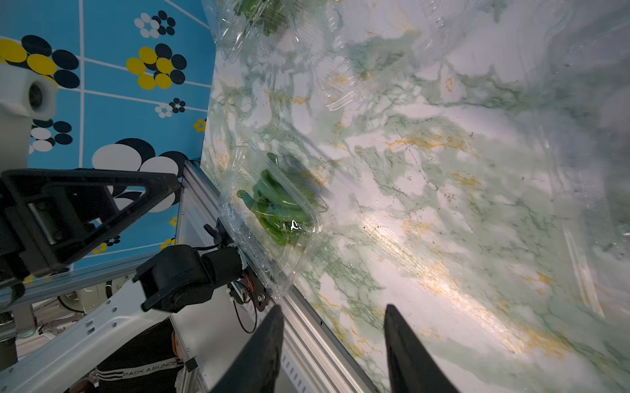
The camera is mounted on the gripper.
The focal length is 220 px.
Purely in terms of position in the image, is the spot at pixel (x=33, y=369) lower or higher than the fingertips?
lower
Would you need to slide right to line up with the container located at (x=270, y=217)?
no
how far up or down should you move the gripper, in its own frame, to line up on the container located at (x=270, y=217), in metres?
0.086 metres down
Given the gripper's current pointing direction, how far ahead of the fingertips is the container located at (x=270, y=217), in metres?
0.210 metres
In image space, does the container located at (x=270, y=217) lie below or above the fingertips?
above
